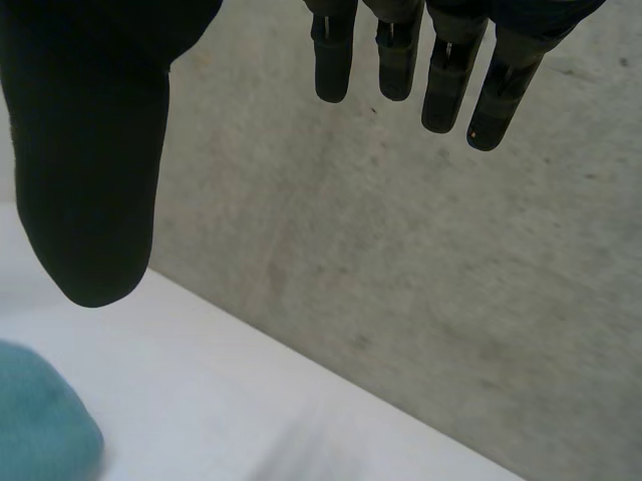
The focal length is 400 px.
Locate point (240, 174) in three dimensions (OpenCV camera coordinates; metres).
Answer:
(-0.137, -0.111, 0.703)

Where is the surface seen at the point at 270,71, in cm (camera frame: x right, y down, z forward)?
(-8.0, -28.2, 67.0)

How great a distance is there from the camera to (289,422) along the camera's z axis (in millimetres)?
521

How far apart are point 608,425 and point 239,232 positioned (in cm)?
63.9

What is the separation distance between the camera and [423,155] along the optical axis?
0.605 meters

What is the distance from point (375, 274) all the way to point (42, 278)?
1.726 feet

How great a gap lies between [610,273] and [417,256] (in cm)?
26.1

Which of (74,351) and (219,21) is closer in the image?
(74,351)

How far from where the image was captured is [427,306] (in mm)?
621

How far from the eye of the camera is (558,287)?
1.845 ft

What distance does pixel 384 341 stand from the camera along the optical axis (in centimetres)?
64.7

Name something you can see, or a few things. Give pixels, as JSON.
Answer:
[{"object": "towel", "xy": [40, 422]}]

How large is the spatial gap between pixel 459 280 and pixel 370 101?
1.019ft

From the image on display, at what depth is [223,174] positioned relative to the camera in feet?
2.342

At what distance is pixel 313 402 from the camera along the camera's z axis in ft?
1.903

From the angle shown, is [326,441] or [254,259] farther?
[254,259]

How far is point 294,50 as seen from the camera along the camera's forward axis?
65.3 cm
